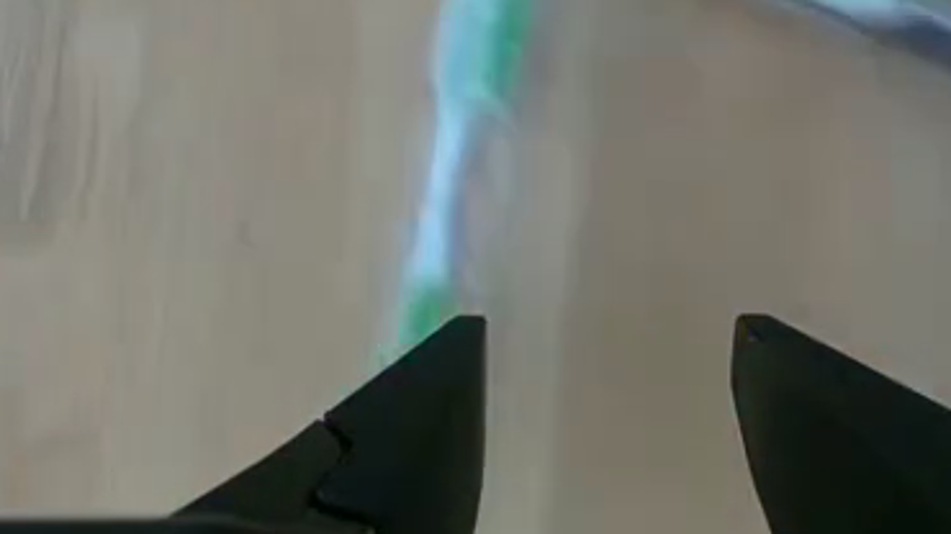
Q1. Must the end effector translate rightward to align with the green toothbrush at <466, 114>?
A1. no

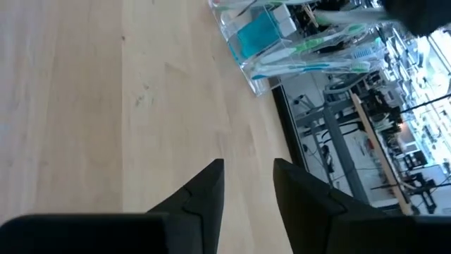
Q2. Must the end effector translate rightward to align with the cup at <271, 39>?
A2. yes

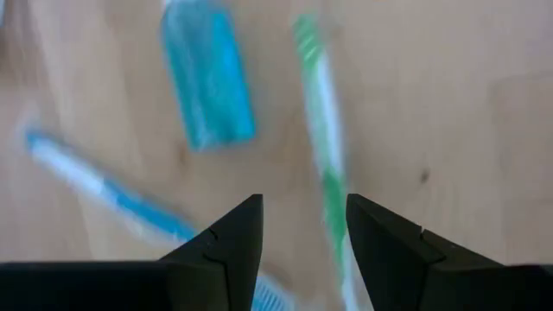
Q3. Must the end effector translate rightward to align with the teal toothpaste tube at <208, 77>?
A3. no

